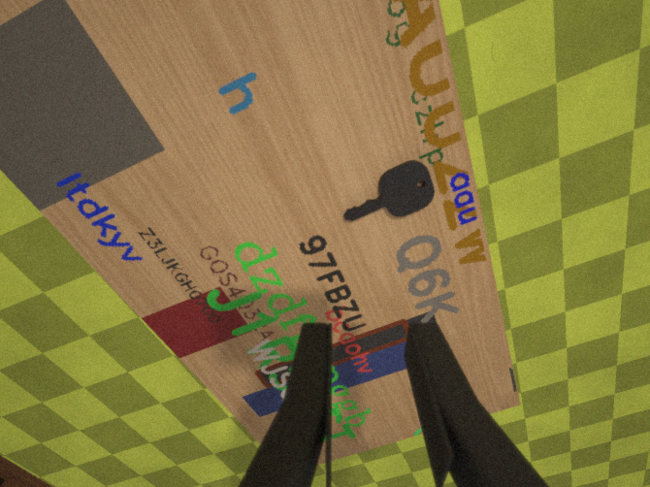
the key seen at (x=399, y=192) distance to camera	15.2 cm.
direct distance the spot at (x=256, y=81)–the key seen at (x=399, y=192)	8.1 cm.
distance from camera to the spot at (x=158, y=282)	17.6 cm.
